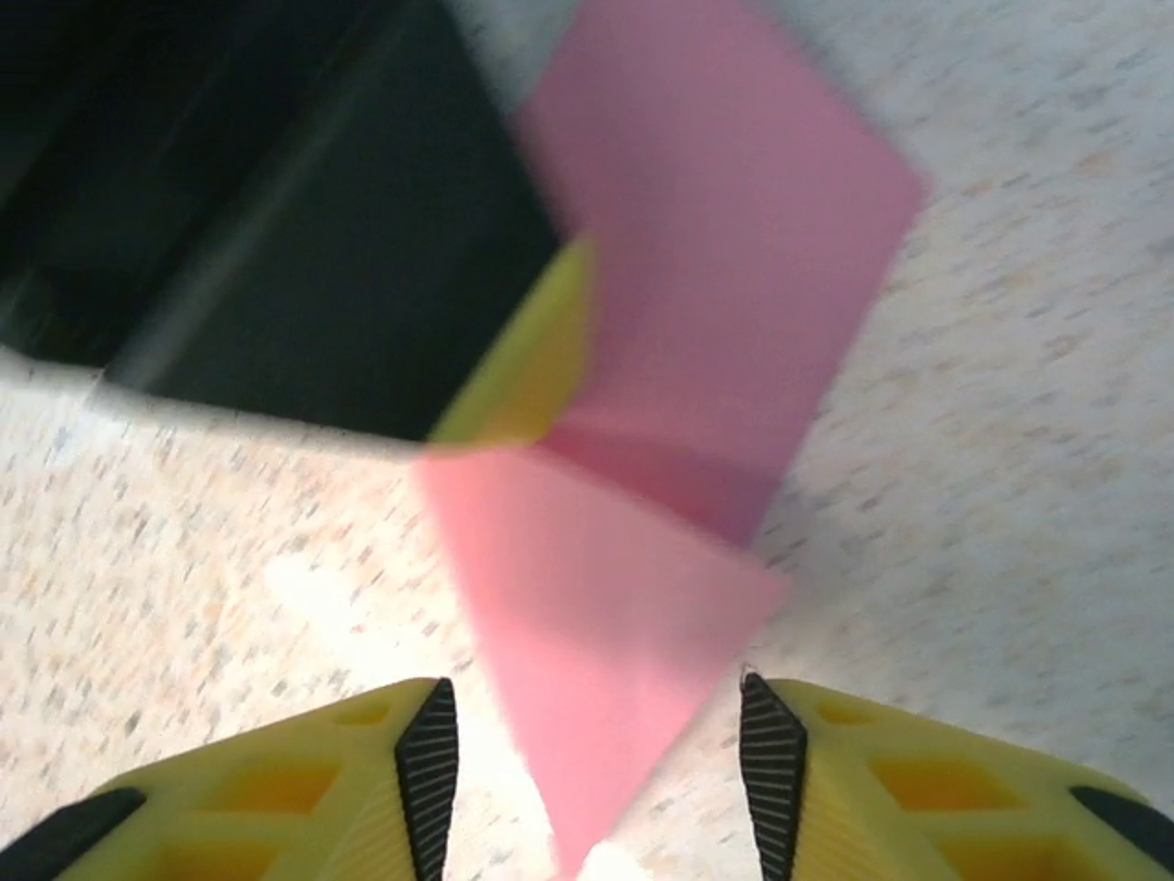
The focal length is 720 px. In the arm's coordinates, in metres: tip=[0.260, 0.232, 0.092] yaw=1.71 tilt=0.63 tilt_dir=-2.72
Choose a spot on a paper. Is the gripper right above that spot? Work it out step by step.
Paper: pixel (743, 206)
Where the gripper would land: (669, 638)
Offset right in the image ≈ 0.023 m
Offset up in the image ≈ 0.108 m
Image right, in the arm's axes = (cos(yaw), sin(yaw)) = (cos(1.71), sin(1.71)) = (-0.139, 0.990)
Image up, in the arm's axes = (-sin(yaw), cos(yaw)) = (-0.990, -0.139)
Move = offset right * image right + offset up * image up = 0.023 * (-0.139, 0.990) + 0.108 * (-0.990, -0.139) = (-0.110, 0.008) m
Target = tip + move = (0.260, 0.232) + (-0.110, 0.008) = (0.150, 0.240) m
Distance to move = sqrt((-0.110)^2 + 0.008^2) = 0.110 m
Lined up (within 0.02 m)? 0.110 >= 0.02, so no
